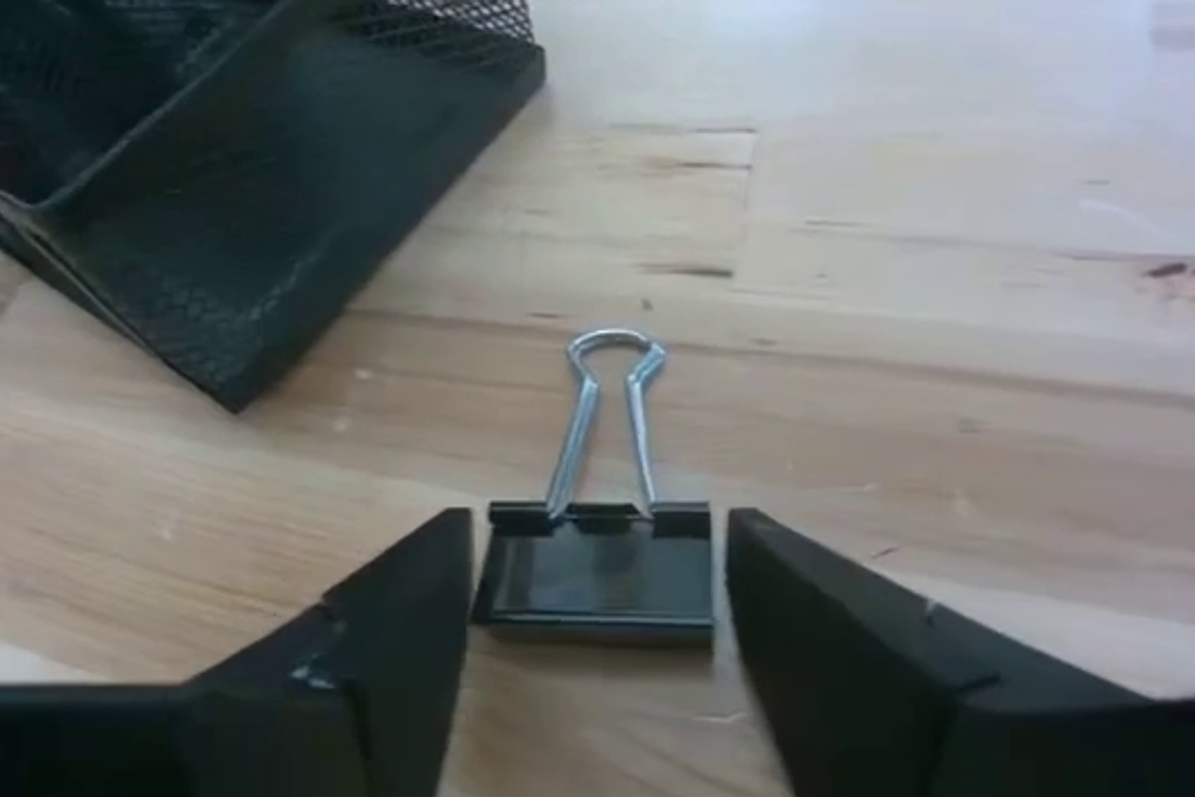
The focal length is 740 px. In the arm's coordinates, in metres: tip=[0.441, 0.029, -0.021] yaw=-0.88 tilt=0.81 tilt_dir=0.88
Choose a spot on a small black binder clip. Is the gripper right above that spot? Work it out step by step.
Small black binder clip: pixel (596, 564)
Going straight down, the gripper lands at: (604, 536)
Gap right in the picture ≈ -0.001 m
Gap up in the picture ≈ -0.004 m
Picture right, in the arm's axes = (cos(yaw), sin(yaw)) = (cos(-0.88), sin(-0.88)) = (0.637, -0.771)
Picture up, in the arm's axes = (-sin(yaw), cos(yaw)) = (0.771, 0.637)
Move = gap right × picture right + gap up × picture up = -0.001 × (0.637, -0.771) + (-0.004) × (0.771, 0.637) = (-0.004, -0.002) m
Goal = tip + move = (0.441, 0.029) + (-0.004, -0.002) = (0.437, 0.027) m
Length of the move = √((-0.004)² + (-0.002)²) = 0.004 m
Lined up (within 0.02 m)? 0.004 < 0.02, so yes
